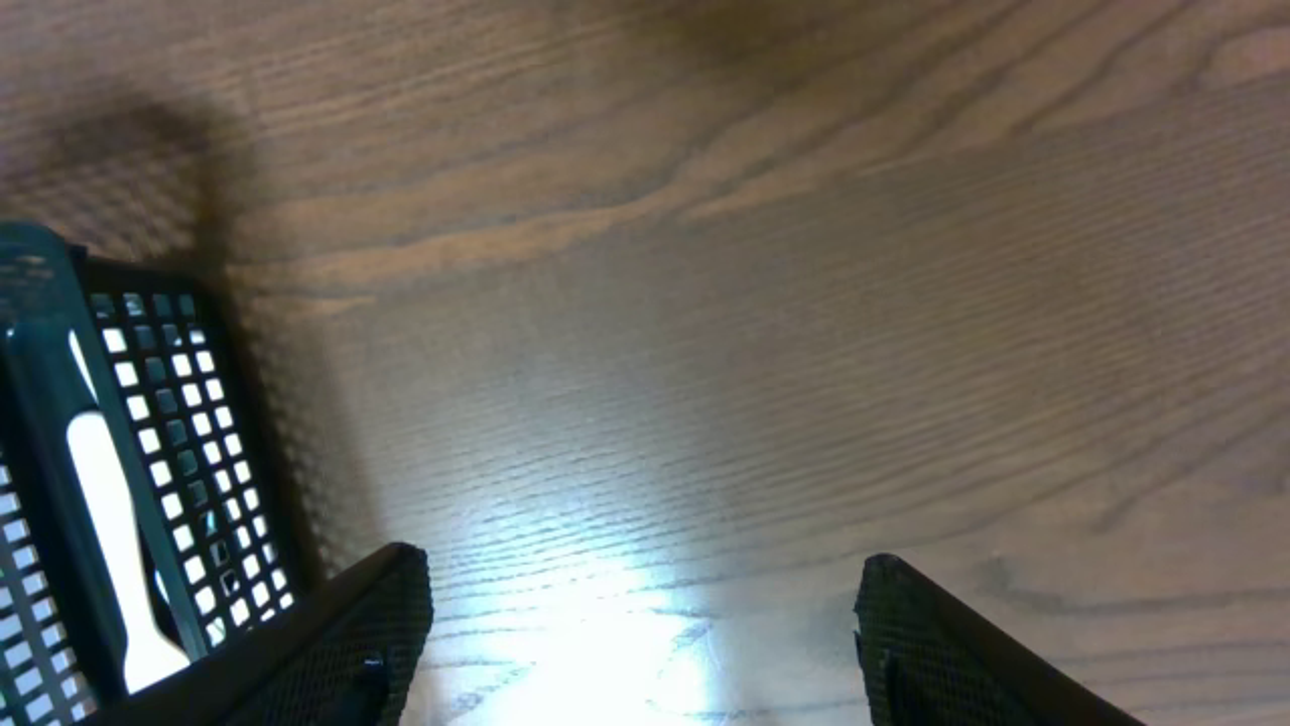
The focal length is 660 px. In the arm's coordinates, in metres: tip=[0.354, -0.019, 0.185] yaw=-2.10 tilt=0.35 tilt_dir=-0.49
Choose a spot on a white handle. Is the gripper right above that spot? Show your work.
White handle: pixel (101, 503)
Going straight down, the gripper lands at: (649, 405)
Offset right in the picture ≈ -0.247 m
Offset up in the picture ≈ -0.045 m
Picture right, in the arm's axes = (cos(yaw), sin(yaw)) = (cos(-2.10), sin(-2.10)) = (-0.505, -0.863)
Picture up, in the arm's axes = (-sin(yaw), cos(yaw)) = (0.863, -0.505)
Move = offset right × picture right + offset up × picture up = -0.247 × (-0.505, -0.863) + (-0.045) × (0.863, -0.505) = (0.086, 0.236) m
Goal = tip + move = (0.354, -0.019) + (0.086, 0.236) = (0.440, 0.217) m
Distance to move = √(0.086² + 0.236²) = 0.251 m
Lined up (within 0.02 m)? 0.251 ≥ 0.02, so no
